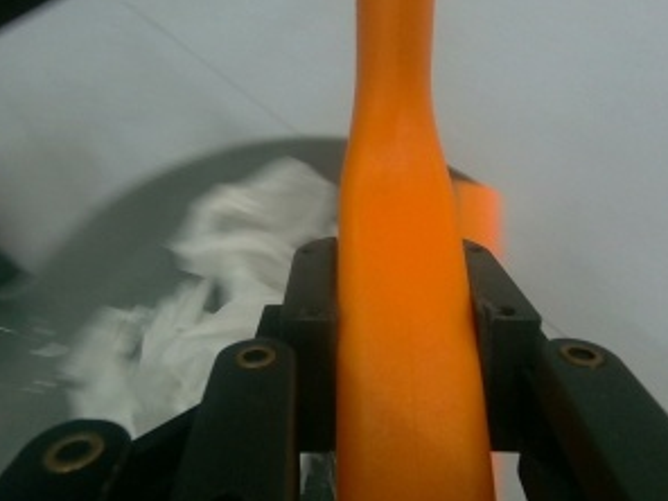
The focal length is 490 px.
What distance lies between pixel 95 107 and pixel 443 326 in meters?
0.239

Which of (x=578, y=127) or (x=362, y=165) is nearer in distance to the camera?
(x=362, y=165)

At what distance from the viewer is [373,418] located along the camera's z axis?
2.95 inches

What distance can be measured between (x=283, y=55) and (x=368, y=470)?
0.734 ft

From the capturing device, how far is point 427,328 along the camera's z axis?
8.2 centimetres

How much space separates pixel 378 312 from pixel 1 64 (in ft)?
1.019

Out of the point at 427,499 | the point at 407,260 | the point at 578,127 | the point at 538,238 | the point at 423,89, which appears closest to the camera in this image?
the point at 427,499

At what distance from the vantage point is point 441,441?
0.072 metres

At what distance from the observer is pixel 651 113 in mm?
190

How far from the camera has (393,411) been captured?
75 mm

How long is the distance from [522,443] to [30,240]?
0.216 m

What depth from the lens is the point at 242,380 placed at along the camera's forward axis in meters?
0.068

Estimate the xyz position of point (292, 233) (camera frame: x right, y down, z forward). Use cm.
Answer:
(-1.5, -0.6, 18.4)

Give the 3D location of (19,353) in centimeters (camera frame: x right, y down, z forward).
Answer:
(-11.5, 3.8, 18.0)

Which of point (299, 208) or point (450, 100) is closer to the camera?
point (299, 208)

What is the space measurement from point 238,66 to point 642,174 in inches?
7.51

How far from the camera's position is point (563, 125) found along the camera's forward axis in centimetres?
19.5

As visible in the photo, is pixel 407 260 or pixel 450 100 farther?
pixel 450 100

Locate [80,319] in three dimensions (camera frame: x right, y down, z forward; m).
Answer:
(-0.098, 0.027, 0.189)

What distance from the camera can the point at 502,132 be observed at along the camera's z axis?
0.653 feet

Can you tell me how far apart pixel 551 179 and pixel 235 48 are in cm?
17.3

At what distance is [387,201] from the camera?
9.6 centimetres

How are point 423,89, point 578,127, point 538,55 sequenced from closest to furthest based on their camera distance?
point 423,89, point 578,127, point 538,55
